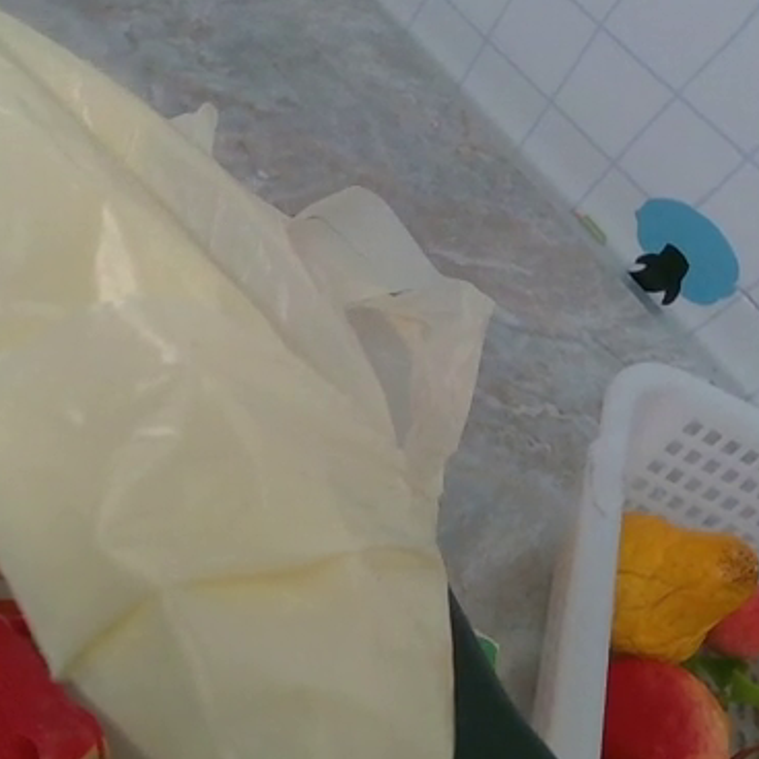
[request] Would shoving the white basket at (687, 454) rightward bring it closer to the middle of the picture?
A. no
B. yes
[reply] A
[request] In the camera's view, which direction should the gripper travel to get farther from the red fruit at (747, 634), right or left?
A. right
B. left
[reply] B
